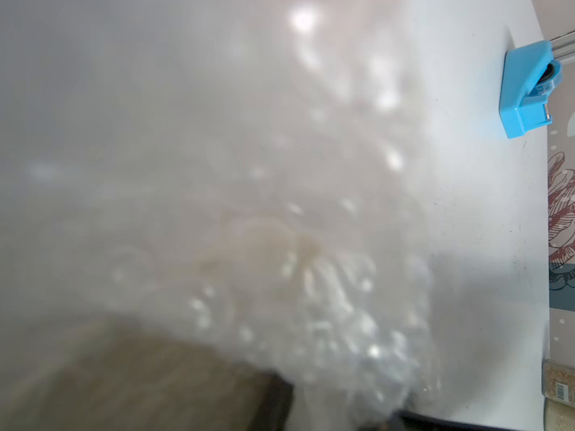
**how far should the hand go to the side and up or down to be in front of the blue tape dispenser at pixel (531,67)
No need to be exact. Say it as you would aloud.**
twenty-three centimetres to the right / nine centimetres up

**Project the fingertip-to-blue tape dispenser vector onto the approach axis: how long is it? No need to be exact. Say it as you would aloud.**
twenty-eight centimetres

